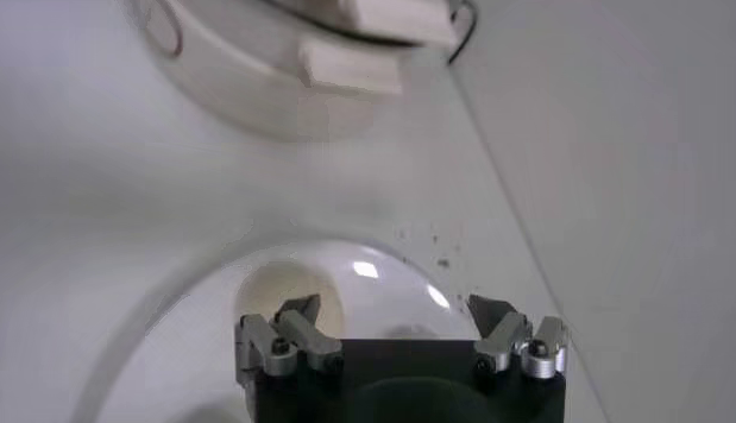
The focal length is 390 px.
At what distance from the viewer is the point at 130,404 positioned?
0.820ft

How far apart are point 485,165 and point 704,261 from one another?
229 mm

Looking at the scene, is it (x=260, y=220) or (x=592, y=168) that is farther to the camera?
(x=592, y=168)

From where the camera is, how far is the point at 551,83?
0.464 metres

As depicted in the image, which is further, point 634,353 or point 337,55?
point 634,353

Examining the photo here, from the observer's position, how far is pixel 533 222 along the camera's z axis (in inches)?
18.67

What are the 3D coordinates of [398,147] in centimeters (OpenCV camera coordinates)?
(3.4, -6.9, 42.4)

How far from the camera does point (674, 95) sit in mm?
356

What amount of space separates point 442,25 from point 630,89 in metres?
0.214

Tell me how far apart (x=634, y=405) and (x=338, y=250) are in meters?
0.351

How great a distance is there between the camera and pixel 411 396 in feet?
0.433

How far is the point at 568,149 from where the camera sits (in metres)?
0.450

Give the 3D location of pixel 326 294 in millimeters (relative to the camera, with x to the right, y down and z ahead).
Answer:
(-35, 70, 332)

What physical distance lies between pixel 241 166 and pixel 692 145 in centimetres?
40.8

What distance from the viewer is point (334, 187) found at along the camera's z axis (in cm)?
37.5

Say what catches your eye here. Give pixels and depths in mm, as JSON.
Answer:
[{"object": "flat white plate", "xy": [385, 282], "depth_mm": 357}]

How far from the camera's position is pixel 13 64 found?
299mm

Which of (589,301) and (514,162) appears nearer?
(589,301)
